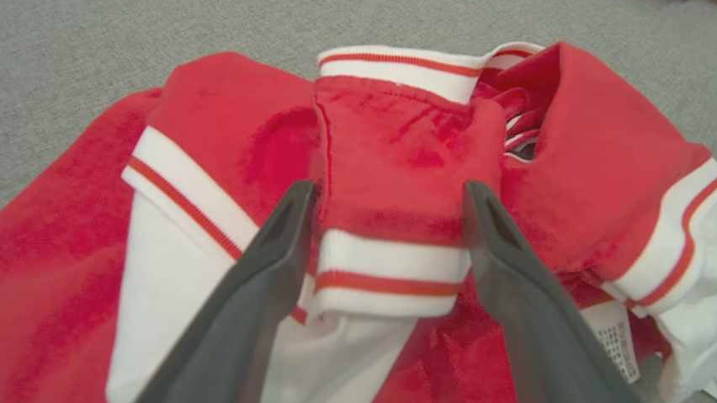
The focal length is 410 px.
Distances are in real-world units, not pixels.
What's the distance between point 49,4 and point 537,67?

28.0 centimeters

How far away does point 127,3 sit from the point where this was shot?

24.3 centimeters

How far are point 108,79 and point 127,3 from each other?

7.3 centimeters

How far is point 709,40 from me, looking through this camera?

31.1 centimeters

Give the depth of point 108,79 relative to the camera.

20.4 centimeters

What's the camera depth reading for point 49,4?

24.2 centimeters

In this image, which is closer: point 347,119 or point 666,34?

Point 347,119

